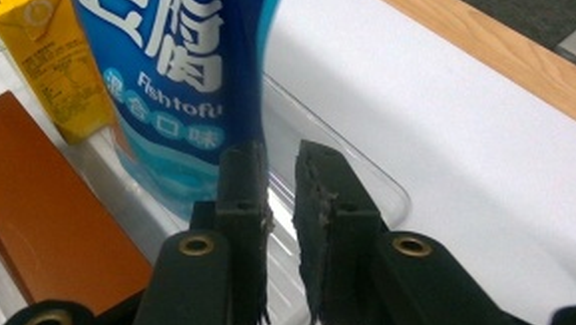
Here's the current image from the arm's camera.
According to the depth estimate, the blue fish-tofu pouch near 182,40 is thirteen centimetres from the camera.
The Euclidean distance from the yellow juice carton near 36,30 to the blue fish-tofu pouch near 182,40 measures twelve centimetres.
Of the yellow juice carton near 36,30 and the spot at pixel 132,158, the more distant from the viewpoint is the spot at pixel 132,158.
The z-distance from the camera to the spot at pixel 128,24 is fifteen centimetres.
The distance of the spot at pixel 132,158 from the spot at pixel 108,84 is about six centimetres.
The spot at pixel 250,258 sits eight centimetres from the camera.
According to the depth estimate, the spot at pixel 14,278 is seventeen centimetres from the camera.
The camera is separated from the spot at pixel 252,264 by eight centimetres.
